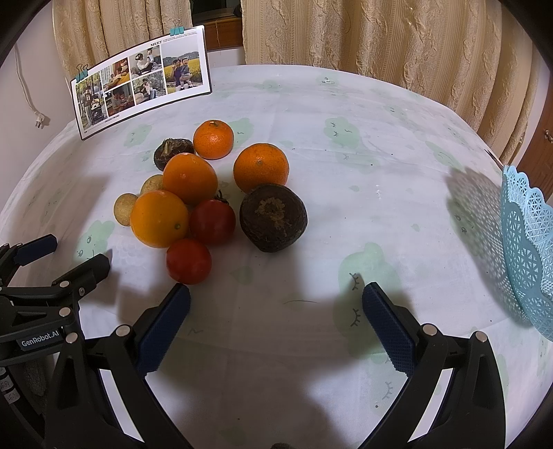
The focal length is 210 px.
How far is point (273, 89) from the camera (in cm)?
30.9
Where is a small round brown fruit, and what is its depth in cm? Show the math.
Position in the image: (273, 214)
Opposite edges: (251, 191), (294, 242)
Apparent size = sqrt((294 - 251)**2 + (242 - 191)**2) = 67 px
True size ~ 4.0 cm
Depth = focal length * true size / apparent size = 210 * 4.0 / 67 = 12.5 cm
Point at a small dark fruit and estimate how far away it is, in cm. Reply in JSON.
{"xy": [171, 147], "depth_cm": 17.1}
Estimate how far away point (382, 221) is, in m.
0.14
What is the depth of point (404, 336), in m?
0.06
